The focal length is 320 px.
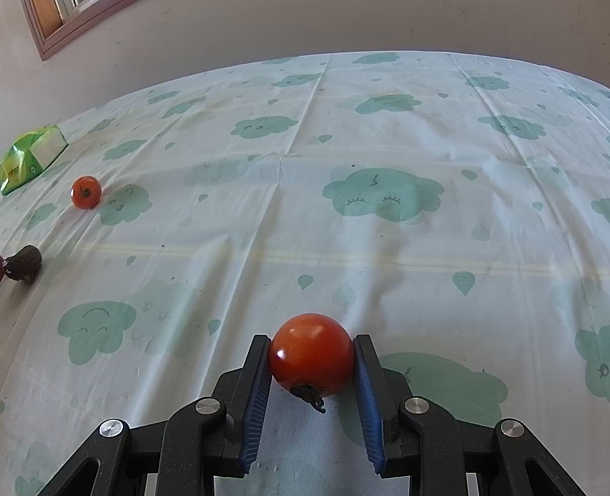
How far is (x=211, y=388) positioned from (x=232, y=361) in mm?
16

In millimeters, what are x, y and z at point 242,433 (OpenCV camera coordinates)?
(-16, 47, 72)

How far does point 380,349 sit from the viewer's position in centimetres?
12.7

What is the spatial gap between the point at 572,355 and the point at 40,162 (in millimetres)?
645

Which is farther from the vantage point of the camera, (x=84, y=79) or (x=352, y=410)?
(x=84, y=79)

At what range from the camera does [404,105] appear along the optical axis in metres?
0.278

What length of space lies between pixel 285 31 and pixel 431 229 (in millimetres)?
661

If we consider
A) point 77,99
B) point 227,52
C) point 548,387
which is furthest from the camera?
point 77,99

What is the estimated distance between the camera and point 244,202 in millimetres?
211

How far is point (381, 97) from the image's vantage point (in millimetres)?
297

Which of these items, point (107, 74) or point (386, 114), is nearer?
point (386, 114)

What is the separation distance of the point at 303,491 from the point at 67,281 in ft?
0.703

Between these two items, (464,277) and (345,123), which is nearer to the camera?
(464,277)

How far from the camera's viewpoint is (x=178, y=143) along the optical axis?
1.004 feet

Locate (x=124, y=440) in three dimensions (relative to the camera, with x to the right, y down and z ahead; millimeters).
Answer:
(-46, 48, 61)

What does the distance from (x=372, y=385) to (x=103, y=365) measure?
0.141 meters

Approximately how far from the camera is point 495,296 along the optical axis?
0.433 ft

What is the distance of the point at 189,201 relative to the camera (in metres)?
0.226

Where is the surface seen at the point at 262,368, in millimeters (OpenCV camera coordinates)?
(-14, 40, 101)

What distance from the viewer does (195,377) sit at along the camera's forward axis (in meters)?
0.131

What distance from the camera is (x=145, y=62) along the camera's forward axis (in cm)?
71.1

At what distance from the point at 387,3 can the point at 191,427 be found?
29.33 inches

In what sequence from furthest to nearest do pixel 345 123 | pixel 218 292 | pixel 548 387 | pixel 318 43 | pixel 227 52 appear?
pixel 227 52, pixel 318 43, pixel 345 123, pixel 218 292, pixel 548 387
